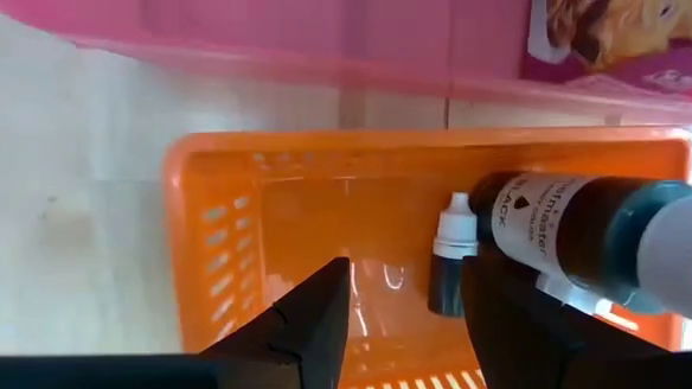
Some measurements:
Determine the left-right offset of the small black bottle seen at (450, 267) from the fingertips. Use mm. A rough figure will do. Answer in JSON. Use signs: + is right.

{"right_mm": 18}

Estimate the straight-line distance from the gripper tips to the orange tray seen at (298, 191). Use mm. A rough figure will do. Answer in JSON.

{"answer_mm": 62}

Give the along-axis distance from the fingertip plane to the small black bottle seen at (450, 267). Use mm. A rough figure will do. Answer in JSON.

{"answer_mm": 36}

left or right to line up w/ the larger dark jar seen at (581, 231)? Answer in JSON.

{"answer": "right"}

